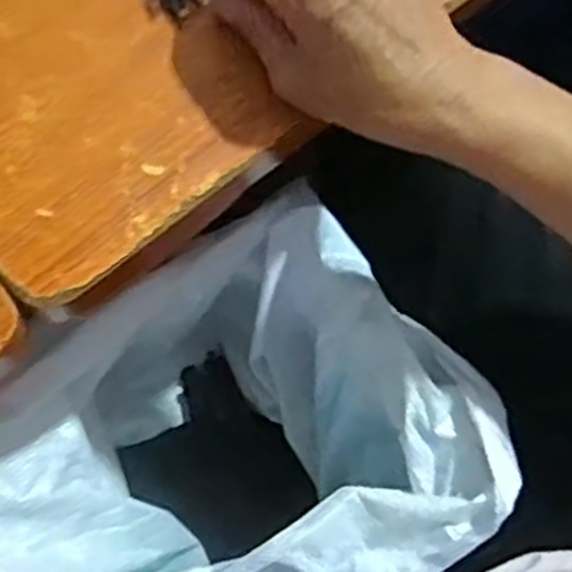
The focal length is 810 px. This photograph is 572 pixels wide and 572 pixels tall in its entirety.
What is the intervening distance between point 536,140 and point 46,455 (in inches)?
12.89

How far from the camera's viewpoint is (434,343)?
0.472 meters

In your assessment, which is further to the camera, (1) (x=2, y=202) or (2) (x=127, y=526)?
(2) (x=127, y=526)

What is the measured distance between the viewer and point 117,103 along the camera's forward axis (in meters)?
0.377

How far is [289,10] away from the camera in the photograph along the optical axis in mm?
327

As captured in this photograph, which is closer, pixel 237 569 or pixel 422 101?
pixel 422 101

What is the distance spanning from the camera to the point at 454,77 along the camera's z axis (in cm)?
34.8

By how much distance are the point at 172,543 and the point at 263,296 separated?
17.8 centimetres

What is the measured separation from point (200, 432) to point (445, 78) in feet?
1.314

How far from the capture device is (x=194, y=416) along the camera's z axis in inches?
26.05

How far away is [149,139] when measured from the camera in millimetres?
373

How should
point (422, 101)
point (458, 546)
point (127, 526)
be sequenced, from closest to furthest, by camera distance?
1. point (422, 101)
2. point (458, 546)
3. point (127, 526)

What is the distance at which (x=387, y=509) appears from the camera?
426 mm

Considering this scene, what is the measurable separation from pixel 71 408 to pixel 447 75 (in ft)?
1.013

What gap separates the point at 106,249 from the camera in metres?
0.355

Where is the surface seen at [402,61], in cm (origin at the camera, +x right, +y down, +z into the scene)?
(4.9, -9.5, 33.8)

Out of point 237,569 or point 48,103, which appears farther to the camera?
point 237,569

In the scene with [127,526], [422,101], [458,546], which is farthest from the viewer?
[127,526]

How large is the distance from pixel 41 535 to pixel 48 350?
0.349 feet

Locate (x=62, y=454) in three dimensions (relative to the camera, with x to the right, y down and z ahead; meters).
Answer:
(-0.135, 0.101, 0.491)

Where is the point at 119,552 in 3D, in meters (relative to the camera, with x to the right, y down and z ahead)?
(-0.106, 0.168, 0.523)

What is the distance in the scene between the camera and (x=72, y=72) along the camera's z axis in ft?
1.243
